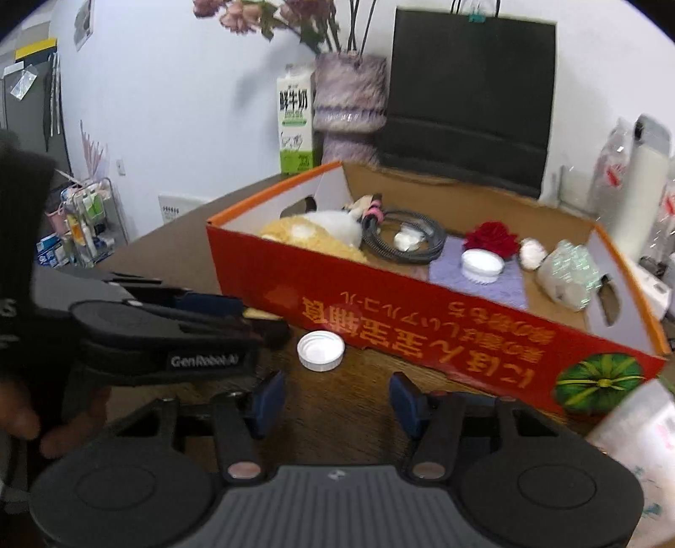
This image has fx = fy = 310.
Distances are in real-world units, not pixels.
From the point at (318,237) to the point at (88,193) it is 157 cm.
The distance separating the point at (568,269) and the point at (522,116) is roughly 25 cm.
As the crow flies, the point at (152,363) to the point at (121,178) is 161 cm.
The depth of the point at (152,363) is 10 cm.
